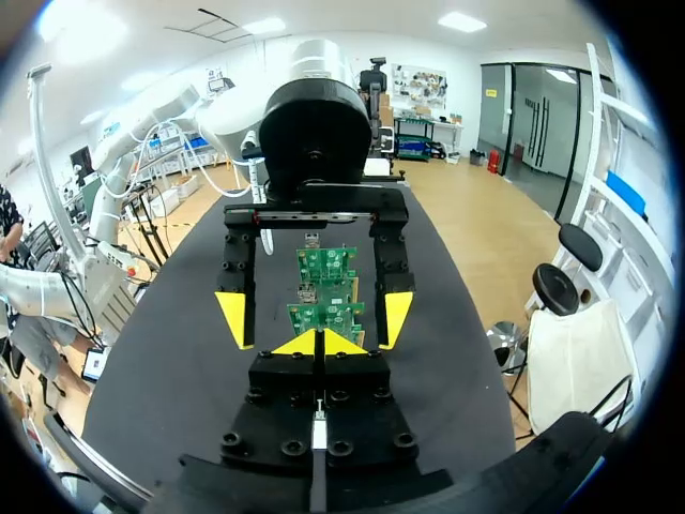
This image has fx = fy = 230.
Camera-to-spot at (316, 315) range? Give it in centimeters. 19 centimeters.
Give me the range from the camera to the spot at (472, 218). Give it in centimeters. 196 centimeters.
Kindly provide the distance between the spot at (512, 178) and the spot at (499, 258). Give it in centimeters. 261 centimeters.
What's the depth to the spot at (384, 241)? Give it in centimeters. 15 centimeters.
